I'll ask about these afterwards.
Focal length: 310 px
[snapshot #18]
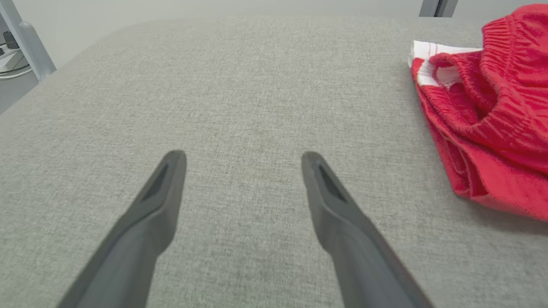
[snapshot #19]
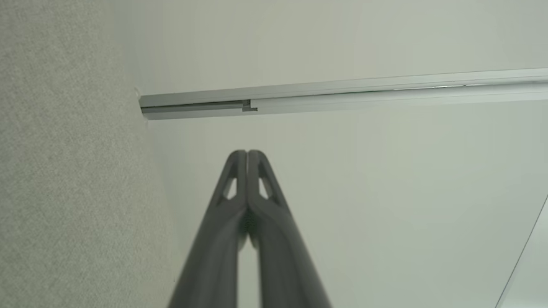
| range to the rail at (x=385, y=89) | 659 millimeters. |
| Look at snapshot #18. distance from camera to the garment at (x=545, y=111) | 156 millimeters. |
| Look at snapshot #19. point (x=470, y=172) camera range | 769 millimeters. |
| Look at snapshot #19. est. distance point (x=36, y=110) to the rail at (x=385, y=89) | 624 millimeters. |
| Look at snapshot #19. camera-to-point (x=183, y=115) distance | 678 millimeters. |
